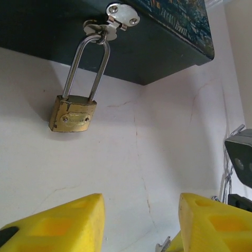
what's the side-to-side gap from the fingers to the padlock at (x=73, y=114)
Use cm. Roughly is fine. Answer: Left: 5 centimeters.
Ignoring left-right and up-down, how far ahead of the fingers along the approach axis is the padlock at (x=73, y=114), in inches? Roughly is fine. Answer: 3 inches.
